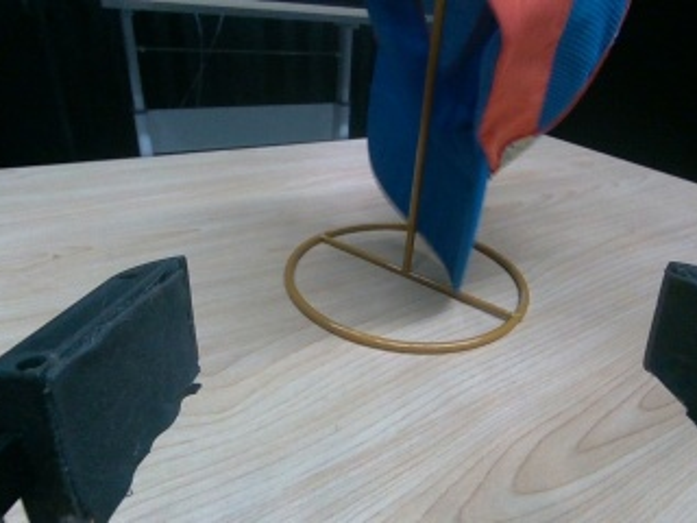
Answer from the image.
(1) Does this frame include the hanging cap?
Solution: yes
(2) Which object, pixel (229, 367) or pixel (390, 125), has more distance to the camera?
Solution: pixel (390, 125)
